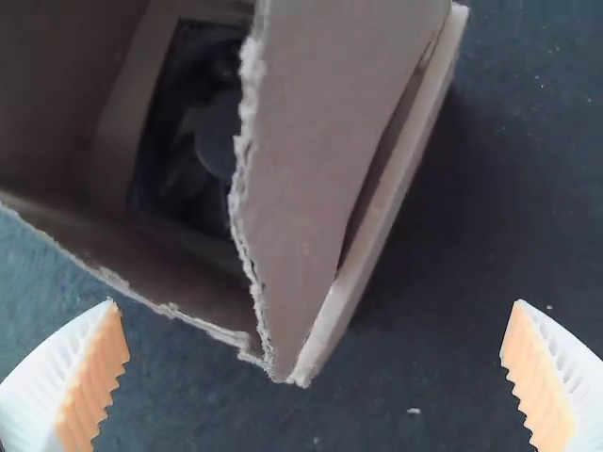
Between the point at (585, 438) and the point at (17, 284), the object deeper in the scene is the point at (17, 284).
The point at (379, 282) and the point at (545, 322) differ in depth, and the closer of them is the point at (545, 322).
The point at (562, 205) has a depth from the camera of 217 millimetres.
In camera coordinates, the point at (184, 197) has a depth of 233 millimetres.
The segment joining the point at (585, 438) and the point at (184, 197) has a length of 198 millimetres.
From the viewpoint of this photo, the point at (583, 267) is 215 millimetres away.
The point at (379, 282) lies at a distance from the point at (17, 284) of about 221 millimetres.
